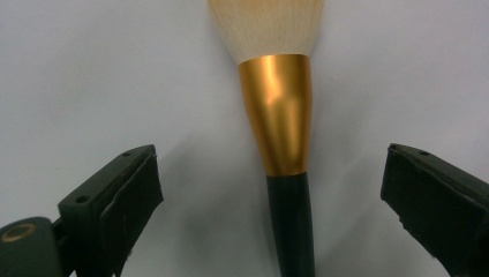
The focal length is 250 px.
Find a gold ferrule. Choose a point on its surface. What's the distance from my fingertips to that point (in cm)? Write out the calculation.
Where the fingertips would meet: at (267, 153), depth ≈ 11.2 cm
Gold ferrule: at (273, 75), depth ≈ 9.2 cm
Ahead = object depth − fingertip depth = 9.2 − 11.2 = -2.0 cm
Right of the fingertips ≈ 0.0 cm
Down from the fingertips ≈ -3.0 cm
Distance = √(ahead² + right² + down²) = √((-2.0)² + 0.0² + (-3.0)²) = 3.6 cm
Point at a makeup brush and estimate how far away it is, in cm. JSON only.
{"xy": [266, 28], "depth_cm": 8.8}
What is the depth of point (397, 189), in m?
0.081
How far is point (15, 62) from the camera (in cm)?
11.2
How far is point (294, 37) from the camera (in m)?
0.090
